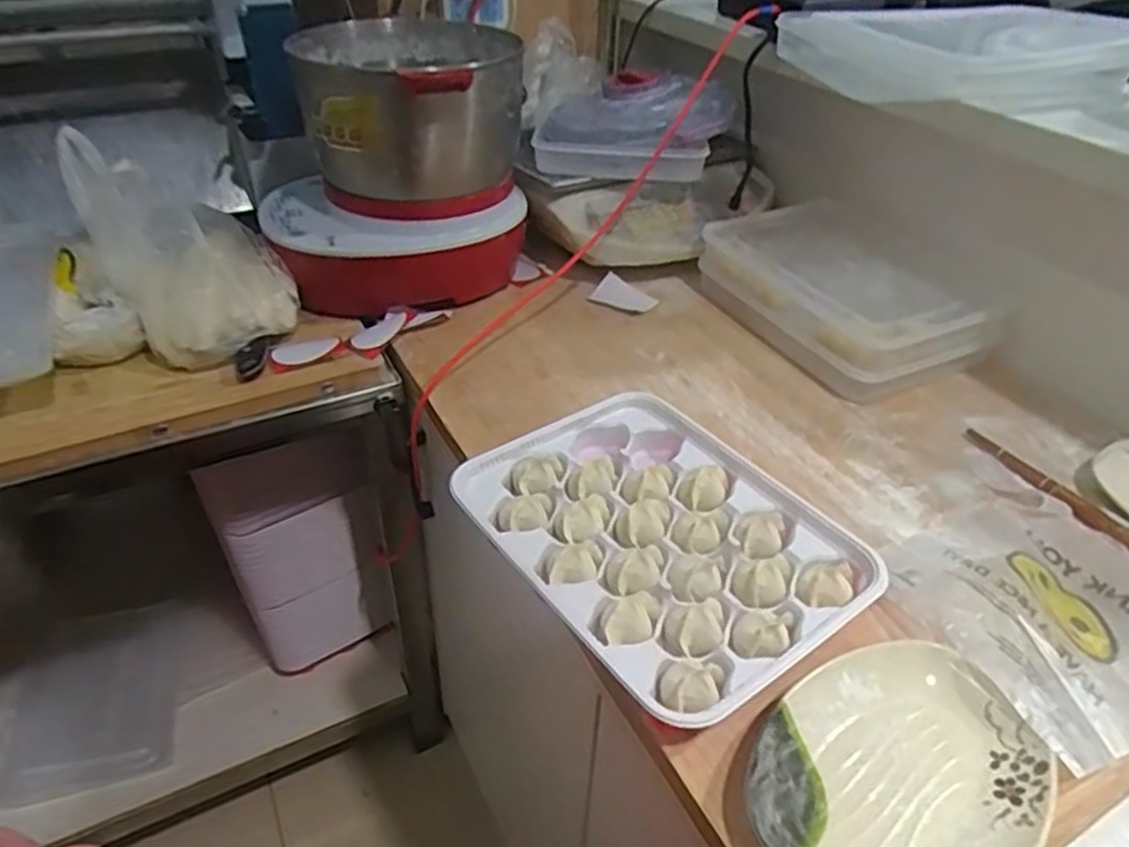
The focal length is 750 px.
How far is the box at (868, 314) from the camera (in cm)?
86.9
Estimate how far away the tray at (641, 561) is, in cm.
57.8
